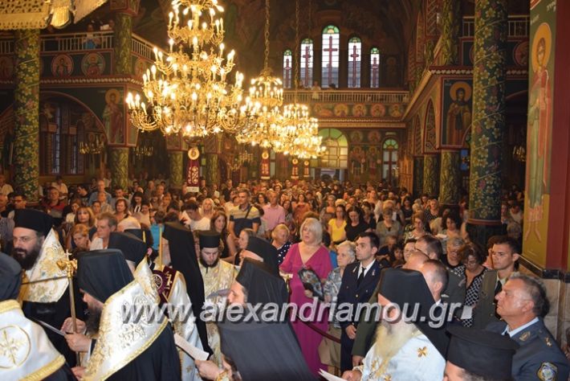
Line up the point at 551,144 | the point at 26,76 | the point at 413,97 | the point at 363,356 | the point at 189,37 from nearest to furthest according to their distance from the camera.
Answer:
the point at 363,356
the point at 551,144
the point at 189,37
the point at 26,76
the point at 413,97

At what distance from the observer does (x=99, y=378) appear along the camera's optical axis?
3135mm

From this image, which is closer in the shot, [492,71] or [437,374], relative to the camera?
[437,374]

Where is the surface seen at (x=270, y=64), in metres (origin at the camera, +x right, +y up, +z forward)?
(-0.94, 8.45, 35.25)

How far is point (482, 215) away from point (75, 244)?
23.9ft

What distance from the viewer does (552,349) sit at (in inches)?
133

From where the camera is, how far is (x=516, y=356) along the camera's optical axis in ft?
11.2

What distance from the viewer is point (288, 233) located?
7648 mm

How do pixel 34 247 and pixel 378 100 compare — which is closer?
pixel 34 247

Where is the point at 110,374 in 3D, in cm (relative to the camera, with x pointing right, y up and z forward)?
(-104, -109, 311)

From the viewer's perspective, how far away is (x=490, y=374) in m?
2.43

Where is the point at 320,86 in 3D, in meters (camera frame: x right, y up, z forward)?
(2.45, 7.12, 35.91)

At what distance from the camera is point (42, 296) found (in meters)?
4.79

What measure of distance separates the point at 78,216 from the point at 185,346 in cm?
509

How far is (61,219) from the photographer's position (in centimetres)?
1093

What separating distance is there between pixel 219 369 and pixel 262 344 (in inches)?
28.3

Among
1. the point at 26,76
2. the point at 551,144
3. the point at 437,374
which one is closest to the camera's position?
the point at 437,374

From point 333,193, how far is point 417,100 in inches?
241

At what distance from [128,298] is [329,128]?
2970 centimetres

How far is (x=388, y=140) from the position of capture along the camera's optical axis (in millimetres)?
33969

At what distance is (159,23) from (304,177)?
1593 centimetres

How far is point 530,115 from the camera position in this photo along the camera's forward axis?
22.4 ft

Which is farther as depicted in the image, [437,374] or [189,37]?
[189,37]
